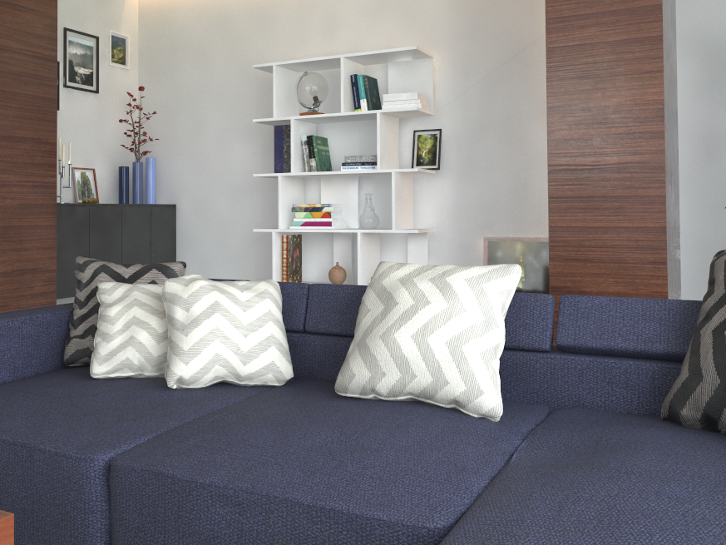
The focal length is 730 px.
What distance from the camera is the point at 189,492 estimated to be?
1611 millimetres

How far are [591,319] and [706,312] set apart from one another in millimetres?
322

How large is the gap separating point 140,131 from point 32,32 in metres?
1.31

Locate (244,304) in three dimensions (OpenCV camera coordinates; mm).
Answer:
(-383, 104, 2397)

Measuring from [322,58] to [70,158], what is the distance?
175 centimetres

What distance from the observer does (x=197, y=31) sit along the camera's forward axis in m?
5.23

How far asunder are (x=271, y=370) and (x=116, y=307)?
1.92ft

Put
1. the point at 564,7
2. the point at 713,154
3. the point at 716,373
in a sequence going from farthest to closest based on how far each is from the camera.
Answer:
the point at 713,154
the point at 564,7
the point at 716,373

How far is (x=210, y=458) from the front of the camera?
1.70 m

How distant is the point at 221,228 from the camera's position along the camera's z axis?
5.26 metres

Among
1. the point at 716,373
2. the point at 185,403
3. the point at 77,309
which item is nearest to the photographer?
the point at 716,373

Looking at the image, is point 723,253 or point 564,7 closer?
point 723,253

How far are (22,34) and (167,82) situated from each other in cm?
143

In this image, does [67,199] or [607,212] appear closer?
[607,212]

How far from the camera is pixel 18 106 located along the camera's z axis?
4056 mm

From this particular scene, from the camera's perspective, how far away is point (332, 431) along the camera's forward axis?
6.01 ft

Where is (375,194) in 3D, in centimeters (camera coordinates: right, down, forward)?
(8, -50, 471)

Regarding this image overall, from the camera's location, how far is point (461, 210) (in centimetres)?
447

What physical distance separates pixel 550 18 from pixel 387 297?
1.58 metres

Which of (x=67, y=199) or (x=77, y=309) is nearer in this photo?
(x=77, y=309)

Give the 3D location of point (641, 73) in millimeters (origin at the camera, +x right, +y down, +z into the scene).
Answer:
(1111, -791, 2893)

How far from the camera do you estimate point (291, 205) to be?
4.78 meters

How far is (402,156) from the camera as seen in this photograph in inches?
181
